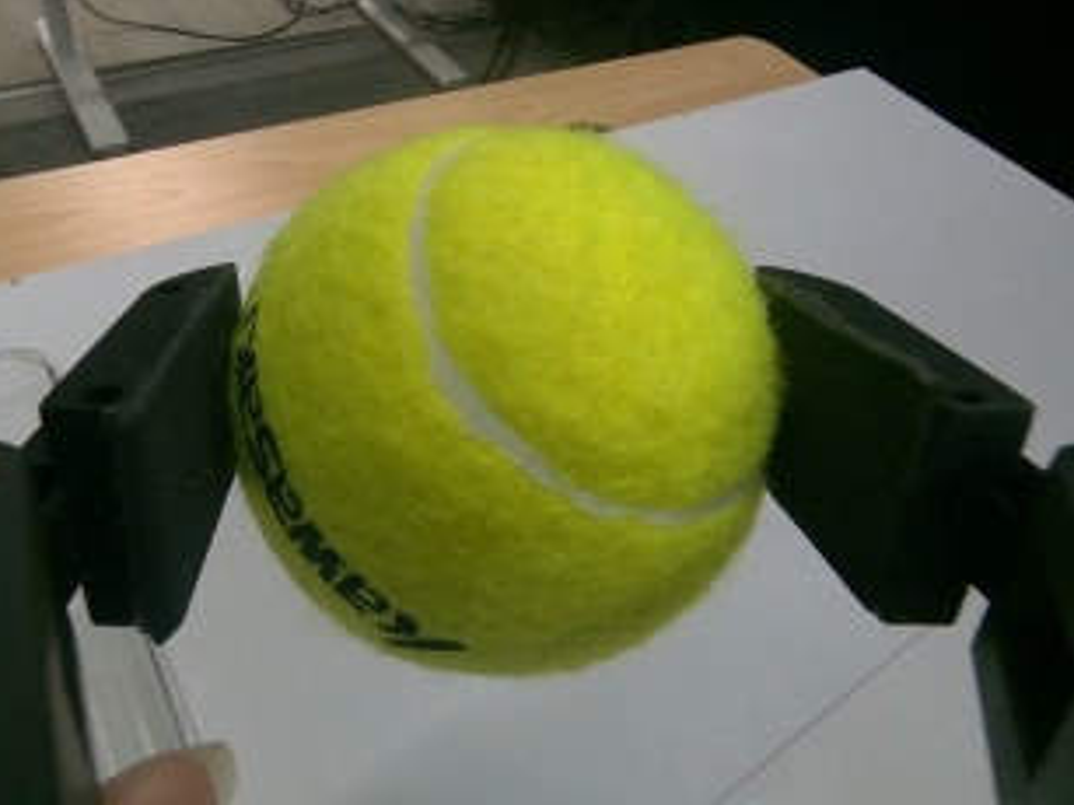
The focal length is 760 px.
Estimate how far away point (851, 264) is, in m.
0.41
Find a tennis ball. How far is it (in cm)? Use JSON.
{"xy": [509, 393], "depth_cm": 7.6}
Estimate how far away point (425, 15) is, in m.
2.02
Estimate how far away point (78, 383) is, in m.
0.08
